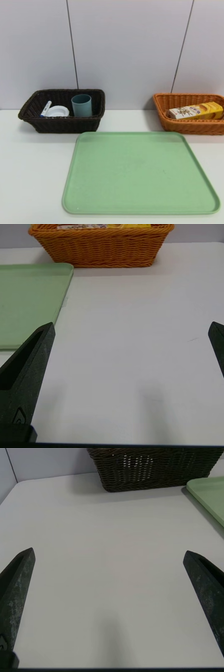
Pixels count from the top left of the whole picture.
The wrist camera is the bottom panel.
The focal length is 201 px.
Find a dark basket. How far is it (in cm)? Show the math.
Position in the image: (156, 469)
Edges: (97, 470), (211, 470)
Apparent size = 211 - 97 = 114 px
Actual size: about 24.2 cm
Distance from the camera = focal length * actual size / apparent size = 201 * 24.2 / 114 = 42.7 cm
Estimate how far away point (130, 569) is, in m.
0.26
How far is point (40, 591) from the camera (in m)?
0.25
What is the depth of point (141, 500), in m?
0.41
